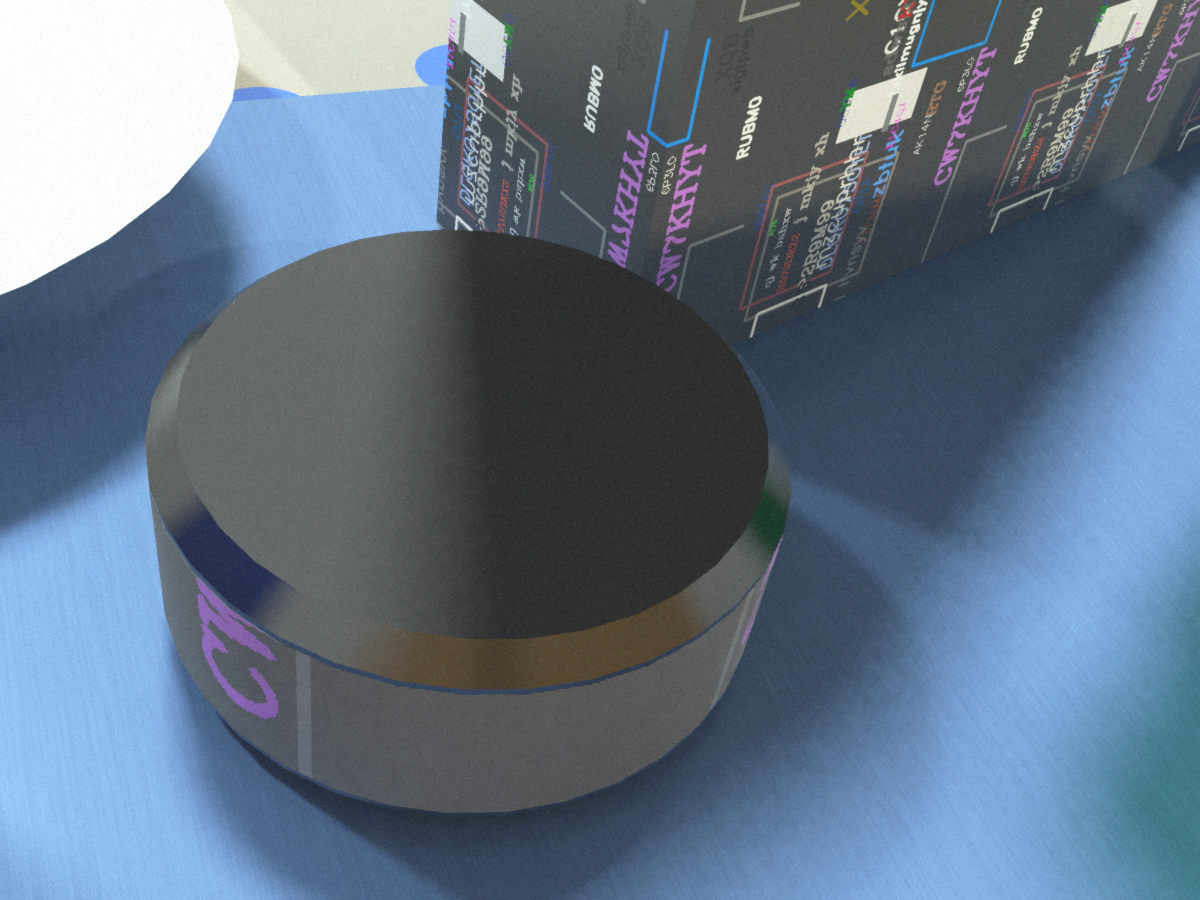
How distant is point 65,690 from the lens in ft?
0.609

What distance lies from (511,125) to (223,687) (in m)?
0.109

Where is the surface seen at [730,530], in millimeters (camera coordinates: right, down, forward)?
(16, 10, 174)

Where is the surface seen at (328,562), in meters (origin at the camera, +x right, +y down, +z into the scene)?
(-0.031, 0.013, 0.162)

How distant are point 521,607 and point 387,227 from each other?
0.126 meters

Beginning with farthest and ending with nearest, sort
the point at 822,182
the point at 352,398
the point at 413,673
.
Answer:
the point at 822,182, the point at 352,398, the point at 413,673

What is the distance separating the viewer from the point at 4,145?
10.32 inches

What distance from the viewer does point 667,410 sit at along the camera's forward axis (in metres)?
0.189

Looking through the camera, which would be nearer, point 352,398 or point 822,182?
point 352,398

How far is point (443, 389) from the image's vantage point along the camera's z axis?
0.609ft

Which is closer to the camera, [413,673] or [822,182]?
[413,673]

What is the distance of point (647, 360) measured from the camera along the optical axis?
19.5 centimetres

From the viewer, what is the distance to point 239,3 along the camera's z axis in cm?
32.0

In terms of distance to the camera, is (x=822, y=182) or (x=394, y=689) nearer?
(x=394, y=689)

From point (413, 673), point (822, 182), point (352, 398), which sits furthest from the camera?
point (822, 182)

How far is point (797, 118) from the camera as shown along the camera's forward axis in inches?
8.77

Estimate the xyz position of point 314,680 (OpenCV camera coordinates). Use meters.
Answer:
(-0.033, 0.026, 0.161)

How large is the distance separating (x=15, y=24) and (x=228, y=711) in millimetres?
176

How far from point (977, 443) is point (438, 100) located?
137 millimetres

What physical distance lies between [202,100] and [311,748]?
129 mm

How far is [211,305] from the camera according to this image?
244 millimetres

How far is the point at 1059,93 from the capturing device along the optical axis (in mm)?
273

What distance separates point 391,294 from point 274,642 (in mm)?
59
